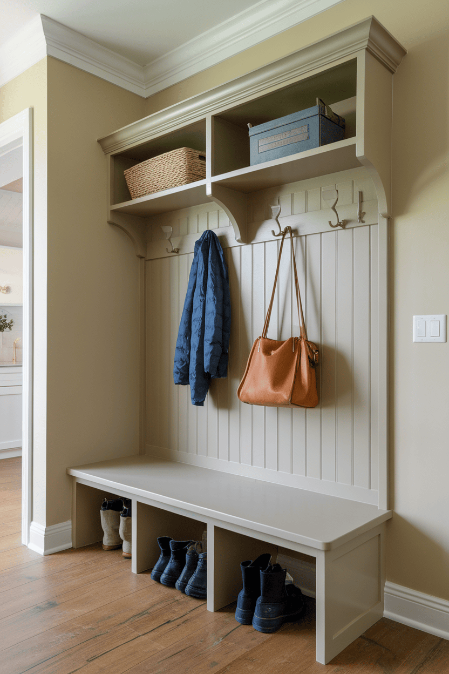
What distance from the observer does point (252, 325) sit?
2367 millimetres

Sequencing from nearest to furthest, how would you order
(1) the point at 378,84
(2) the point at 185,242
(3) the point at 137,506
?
1. (1) the point at 378,84
2. (3) the point at 137,506
3. (2) the point at 185,242

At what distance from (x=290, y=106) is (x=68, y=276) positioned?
4.32 ft

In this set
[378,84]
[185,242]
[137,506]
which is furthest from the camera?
[185,242]

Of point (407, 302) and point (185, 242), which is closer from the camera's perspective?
point (407, 302)

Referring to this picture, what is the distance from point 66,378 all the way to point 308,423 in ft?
4.00

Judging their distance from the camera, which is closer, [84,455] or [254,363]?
[254,363]

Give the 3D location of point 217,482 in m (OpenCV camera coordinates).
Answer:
(-0.03, 0.65, 2.29)

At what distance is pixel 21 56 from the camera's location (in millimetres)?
2598

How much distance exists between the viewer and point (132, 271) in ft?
9.39

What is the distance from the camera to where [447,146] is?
1803 millimetres

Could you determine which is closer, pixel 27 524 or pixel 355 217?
pixel 355 217

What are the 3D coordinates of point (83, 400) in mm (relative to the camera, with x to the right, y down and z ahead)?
(-726, 326, 2619)

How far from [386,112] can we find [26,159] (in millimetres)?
1737

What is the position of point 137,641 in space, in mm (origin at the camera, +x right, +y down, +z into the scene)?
(-297, 1038, 1734)

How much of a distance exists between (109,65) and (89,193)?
0.70 m

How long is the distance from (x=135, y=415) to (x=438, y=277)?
1779 millimetres

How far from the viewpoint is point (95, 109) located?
8.75 feet

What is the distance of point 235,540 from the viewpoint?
6.59ft

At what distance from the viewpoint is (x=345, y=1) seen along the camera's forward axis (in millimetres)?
2062

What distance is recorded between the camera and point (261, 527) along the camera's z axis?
1.75m

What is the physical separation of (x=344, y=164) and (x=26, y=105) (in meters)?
1.70

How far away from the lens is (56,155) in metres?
2.51
